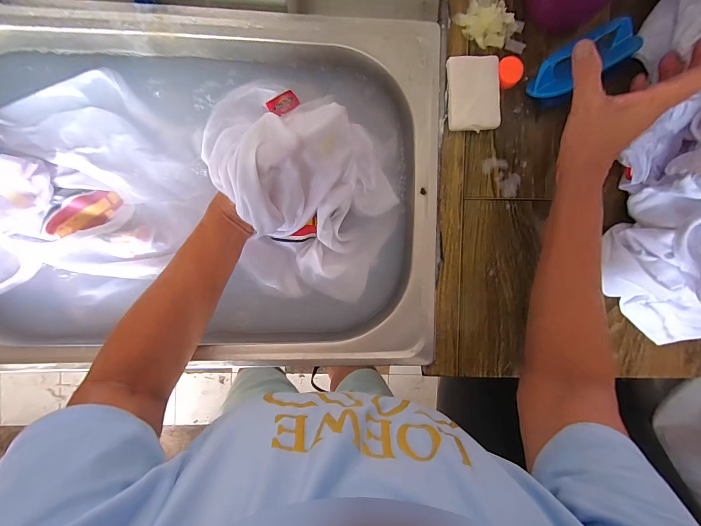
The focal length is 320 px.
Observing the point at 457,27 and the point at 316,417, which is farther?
the point at 457,27

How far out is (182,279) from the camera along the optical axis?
1.047 feet

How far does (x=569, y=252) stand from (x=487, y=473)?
22.8 centimetres

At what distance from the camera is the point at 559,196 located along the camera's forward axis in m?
0.331

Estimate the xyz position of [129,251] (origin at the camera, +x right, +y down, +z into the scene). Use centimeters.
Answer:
(-26.6, -1.4, 38.2)

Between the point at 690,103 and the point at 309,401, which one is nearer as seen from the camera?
the point at 309,401

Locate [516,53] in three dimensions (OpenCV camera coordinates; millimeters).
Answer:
(197, -250, 377)

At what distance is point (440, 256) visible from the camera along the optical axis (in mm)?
384

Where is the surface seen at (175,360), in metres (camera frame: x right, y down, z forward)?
(-0.177, 0.099, 0.320)

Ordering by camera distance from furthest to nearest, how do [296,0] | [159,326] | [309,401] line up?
[296,0] → [159,326] → [309,401]

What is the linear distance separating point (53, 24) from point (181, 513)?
0.491m

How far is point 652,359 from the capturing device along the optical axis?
0.413 m

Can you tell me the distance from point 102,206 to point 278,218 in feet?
0.754

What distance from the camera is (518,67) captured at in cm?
36.6

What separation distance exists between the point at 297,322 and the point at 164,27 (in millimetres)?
374

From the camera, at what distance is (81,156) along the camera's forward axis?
377 millimetres

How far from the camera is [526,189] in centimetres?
38.6

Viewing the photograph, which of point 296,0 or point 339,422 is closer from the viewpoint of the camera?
point 339,422

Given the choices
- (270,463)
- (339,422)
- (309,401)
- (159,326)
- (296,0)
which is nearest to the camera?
(270,463)

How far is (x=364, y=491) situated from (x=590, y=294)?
0.935 feet

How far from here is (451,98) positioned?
1.198 feet

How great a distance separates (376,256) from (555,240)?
204 mm

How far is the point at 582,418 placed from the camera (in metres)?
0.292
